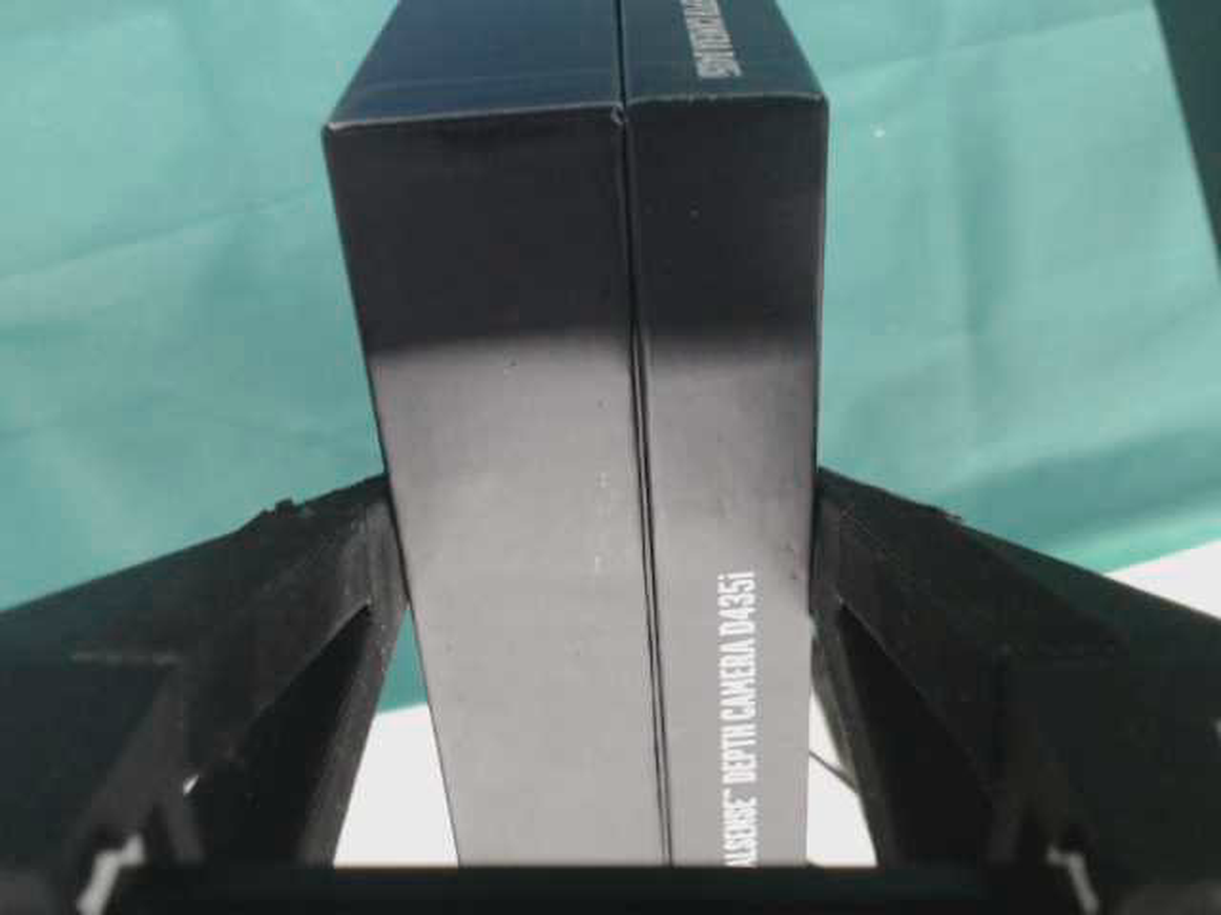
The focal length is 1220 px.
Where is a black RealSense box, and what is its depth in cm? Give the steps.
Location: (594, 479)
Endpoints: (378, 432), (815, 432)
Size in pixels = 815 - 378 = 437 px
Physical size ~ 5.1 cm
Distance from the camera = focal length * physical size / size in pixels = 1220 * 5.1 / 437 = 14.2 cm
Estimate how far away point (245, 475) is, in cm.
48.8
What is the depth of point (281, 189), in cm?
43.4
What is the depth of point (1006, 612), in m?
0.10
